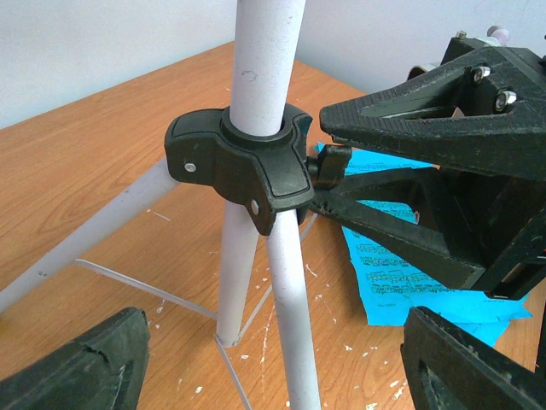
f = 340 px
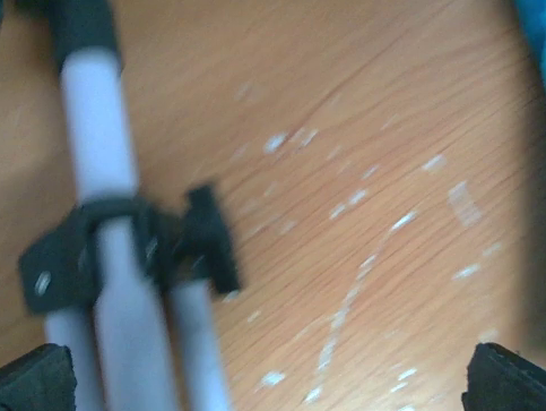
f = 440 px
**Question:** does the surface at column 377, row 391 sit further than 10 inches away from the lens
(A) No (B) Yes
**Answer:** (A)

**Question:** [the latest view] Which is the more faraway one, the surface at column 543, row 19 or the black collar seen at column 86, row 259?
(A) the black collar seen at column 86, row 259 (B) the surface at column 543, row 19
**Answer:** (B)

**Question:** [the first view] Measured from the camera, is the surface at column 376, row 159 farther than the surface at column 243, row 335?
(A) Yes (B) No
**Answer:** (A)

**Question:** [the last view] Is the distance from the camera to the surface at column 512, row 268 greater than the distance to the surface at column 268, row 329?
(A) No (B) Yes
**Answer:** (B)

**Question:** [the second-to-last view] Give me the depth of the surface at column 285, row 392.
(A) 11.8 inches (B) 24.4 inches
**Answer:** (A)

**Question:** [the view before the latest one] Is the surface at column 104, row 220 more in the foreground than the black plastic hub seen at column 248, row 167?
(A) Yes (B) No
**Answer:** (B)

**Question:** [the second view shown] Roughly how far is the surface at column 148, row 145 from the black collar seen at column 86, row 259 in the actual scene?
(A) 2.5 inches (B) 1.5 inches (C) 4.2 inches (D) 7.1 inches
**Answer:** (A)

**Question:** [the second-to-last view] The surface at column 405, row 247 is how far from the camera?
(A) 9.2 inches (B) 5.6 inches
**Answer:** (B)

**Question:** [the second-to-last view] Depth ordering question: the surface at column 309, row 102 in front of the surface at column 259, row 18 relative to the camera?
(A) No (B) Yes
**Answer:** (A)

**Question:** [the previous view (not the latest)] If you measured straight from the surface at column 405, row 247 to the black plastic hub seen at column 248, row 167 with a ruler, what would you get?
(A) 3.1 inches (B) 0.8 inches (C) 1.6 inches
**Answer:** (A)

